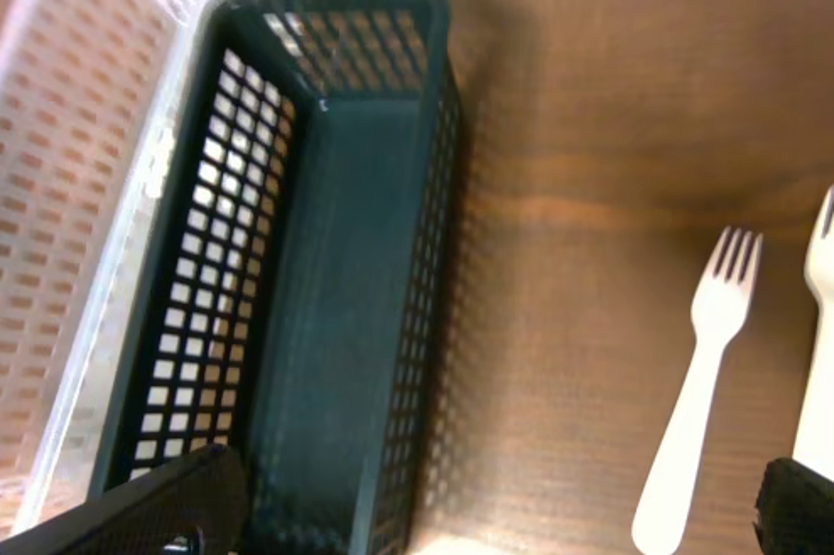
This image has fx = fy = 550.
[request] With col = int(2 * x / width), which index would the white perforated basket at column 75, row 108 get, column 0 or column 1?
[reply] Column 0.
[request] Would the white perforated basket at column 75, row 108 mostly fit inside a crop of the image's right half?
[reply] No.
